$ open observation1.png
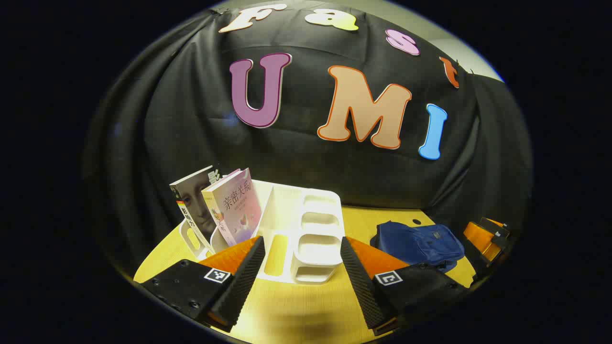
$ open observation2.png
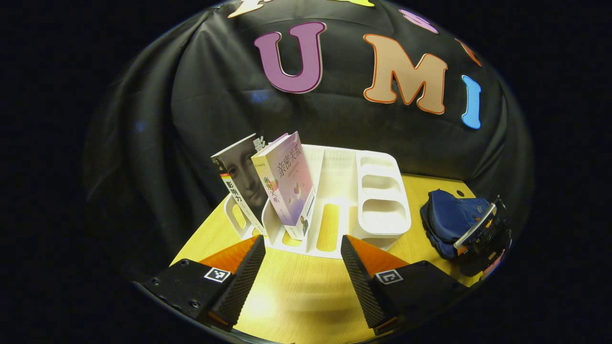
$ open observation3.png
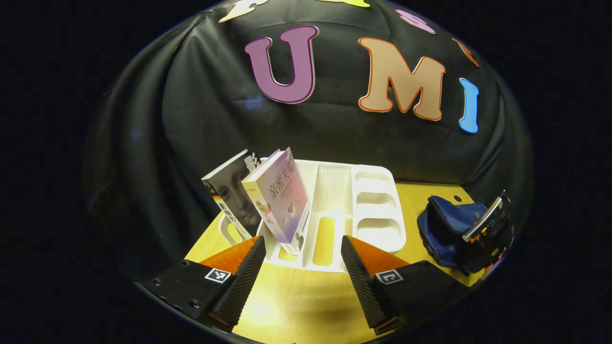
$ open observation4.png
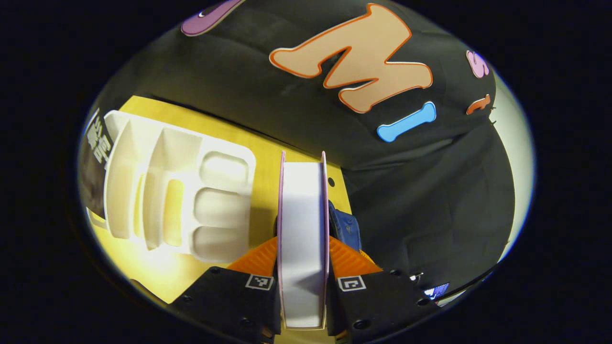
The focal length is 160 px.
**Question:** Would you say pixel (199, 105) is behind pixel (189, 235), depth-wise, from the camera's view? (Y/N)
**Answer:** Y.

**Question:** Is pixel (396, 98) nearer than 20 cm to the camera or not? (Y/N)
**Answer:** N.

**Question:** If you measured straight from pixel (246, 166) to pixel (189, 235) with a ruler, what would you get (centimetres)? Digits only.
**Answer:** 17.6

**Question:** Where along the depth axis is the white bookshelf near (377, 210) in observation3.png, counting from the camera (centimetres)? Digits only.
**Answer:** 27.0

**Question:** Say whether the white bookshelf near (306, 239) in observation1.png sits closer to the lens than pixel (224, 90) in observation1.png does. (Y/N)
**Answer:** Y.

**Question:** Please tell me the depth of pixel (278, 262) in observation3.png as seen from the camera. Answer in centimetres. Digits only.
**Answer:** 30.7

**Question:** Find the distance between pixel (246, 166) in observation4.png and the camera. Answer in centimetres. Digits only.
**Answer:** 27.2

